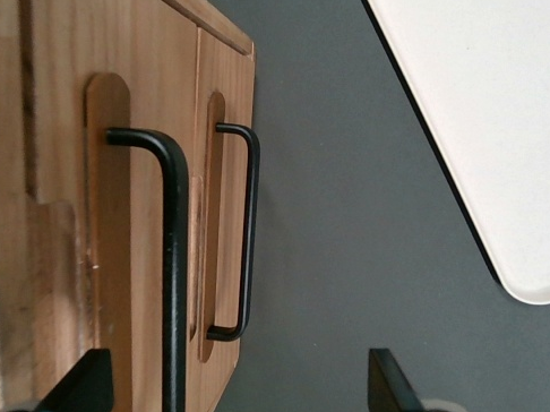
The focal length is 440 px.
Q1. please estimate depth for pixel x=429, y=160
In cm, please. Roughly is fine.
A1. ~42 cm

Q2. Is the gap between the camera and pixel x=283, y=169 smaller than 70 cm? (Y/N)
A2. Y

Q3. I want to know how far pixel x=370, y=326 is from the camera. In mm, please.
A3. ~463 mm

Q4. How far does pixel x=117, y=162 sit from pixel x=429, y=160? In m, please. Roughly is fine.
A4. ~0.32 m

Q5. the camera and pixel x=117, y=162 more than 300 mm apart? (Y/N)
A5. N

